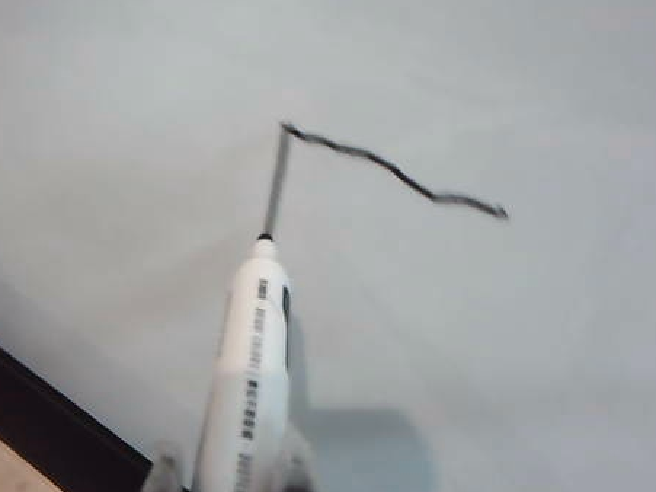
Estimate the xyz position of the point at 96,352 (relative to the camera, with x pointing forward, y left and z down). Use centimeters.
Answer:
(32.5, 11.5, 5.3)

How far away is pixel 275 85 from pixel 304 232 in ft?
0.16

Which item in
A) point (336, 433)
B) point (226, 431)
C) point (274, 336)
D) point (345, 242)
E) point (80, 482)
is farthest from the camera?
point (80, 482)

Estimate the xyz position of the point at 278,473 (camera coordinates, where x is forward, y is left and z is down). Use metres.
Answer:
(0.097, 0.007, 0.033)

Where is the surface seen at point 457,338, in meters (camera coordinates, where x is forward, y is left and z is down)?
(0.200, -0.038, 0.027)

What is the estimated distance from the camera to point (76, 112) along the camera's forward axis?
10.24 inches

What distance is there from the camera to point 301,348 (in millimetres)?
240

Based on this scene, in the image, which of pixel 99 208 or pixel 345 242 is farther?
pixel 99 208

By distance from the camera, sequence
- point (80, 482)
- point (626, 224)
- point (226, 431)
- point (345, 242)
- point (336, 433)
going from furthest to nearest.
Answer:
point (80, 482) → point (336, 433) → point (345, 242) → point (626, 224) → point (226, 431)

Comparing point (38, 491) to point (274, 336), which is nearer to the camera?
point (274, 336)

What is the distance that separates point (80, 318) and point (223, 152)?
0.15 meters

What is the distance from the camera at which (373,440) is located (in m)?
0.24

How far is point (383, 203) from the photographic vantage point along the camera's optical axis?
192mm

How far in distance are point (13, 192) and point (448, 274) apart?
0.749 ft

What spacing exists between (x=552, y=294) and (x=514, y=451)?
5.8cm

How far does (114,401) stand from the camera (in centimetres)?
33.5

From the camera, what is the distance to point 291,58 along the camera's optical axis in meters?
0.19

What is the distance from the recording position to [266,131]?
0.20 metres

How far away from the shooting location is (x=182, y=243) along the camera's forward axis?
25.1 cm

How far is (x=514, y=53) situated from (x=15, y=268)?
0.29 metres

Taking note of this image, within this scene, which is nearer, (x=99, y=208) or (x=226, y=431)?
(x=226, y=431)

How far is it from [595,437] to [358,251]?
0.271 feet

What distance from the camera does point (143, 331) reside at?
0.29 meters
